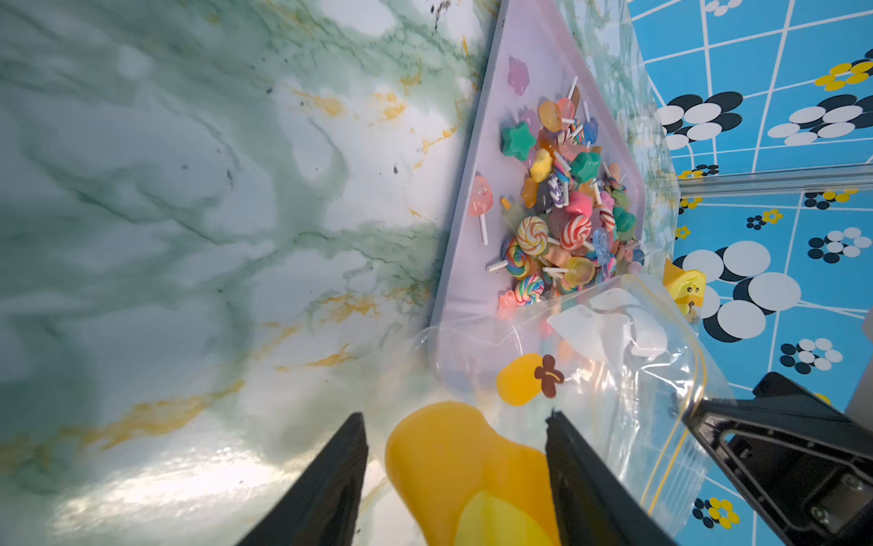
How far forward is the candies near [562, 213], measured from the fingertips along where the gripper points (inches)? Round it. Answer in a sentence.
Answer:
The forward distance from the fingertips along the gripper's axis to the candies near [562, 213] is 6 inches.
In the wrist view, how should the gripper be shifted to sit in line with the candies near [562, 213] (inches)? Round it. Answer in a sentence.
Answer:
The sideways and vertical offset from the gripper's axis to the candies near [562, 213] is 3 inches right and 0 inches up.
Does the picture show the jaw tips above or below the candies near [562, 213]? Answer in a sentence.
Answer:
The jaw tips appear below the candies near [562, 213] in the picture.
